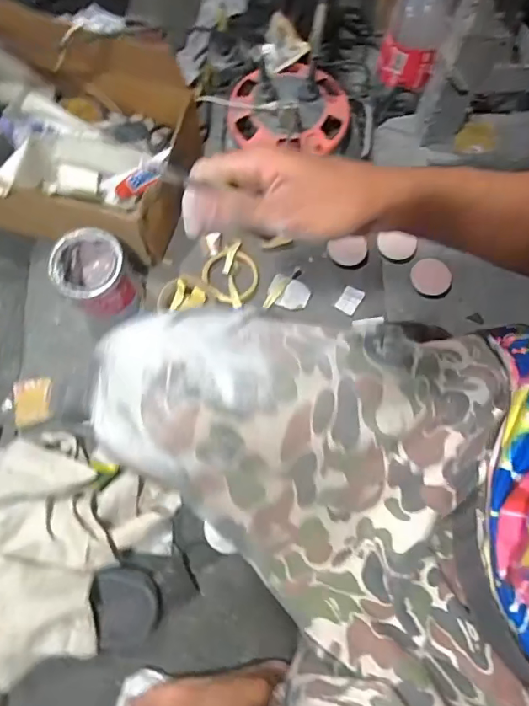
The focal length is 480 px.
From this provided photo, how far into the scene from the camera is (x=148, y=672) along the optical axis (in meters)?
0.646

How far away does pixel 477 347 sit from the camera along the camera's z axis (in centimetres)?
41.0

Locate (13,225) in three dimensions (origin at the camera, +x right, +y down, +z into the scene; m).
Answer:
(-0.399, -0.202, 0.763)

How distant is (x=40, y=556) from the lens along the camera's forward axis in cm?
62.2

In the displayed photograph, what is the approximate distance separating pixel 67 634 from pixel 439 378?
56.1 centimetres

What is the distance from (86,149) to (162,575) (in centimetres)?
65.6

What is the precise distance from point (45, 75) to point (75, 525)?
700 mm

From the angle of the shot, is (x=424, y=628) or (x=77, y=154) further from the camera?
(x=77, y=154)

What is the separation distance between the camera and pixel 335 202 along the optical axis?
30.7 cm

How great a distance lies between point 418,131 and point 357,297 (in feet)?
0.900

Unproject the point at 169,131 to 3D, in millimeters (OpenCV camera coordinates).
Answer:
(-163, -382, 828)

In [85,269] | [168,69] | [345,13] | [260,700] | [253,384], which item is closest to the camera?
[253,384]

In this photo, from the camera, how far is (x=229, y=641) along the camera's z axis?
0.669 meters

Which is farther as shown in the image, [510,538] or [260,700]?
[260,700]

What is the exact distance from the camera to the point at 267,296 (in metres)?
0.798

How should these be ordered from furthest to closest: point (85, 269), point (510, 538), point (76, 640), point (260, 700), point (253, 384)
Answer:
point (85, 269) > point (76, 640) > point (260, 700) > point (510, 538) > point (253, 384)

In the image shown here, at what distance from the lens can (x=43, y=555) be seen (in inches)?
24.53

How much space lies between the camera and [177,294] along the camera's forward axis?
77.1 cm

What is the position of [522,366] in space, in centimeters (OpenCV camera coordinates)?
(21.3, 1.1, 39.7)

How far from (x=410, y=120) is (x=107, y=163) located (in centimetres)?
49.1

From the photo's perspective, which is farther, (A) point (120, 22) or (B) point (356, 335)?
(A) point (120, 22)

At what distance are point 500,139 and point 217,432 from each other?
737 mm

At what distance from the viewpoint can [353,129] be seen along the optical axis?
0.901m
